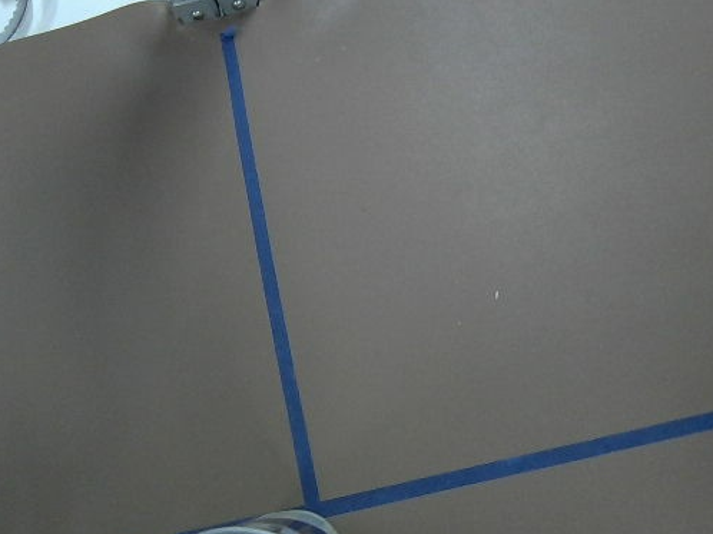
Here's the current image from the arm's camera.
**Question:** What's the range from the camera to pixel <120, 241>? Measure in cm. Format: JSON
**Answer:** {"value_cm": 48.0}

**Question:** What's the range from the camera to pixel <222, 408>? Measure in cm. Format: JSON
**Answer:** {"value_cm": 43.7}

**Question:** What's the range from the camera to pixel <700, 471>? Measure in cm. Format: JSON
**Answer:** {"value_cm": 39.3}

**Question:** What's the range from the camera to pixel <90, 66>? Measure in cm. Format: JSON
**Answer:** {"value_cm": 52.4}

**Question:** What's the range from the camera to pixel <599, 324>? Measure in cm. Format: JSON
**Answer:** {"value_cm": 42.5}

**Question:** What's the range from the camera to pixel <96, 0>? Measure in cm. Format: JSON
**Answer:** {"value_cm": 67.6}

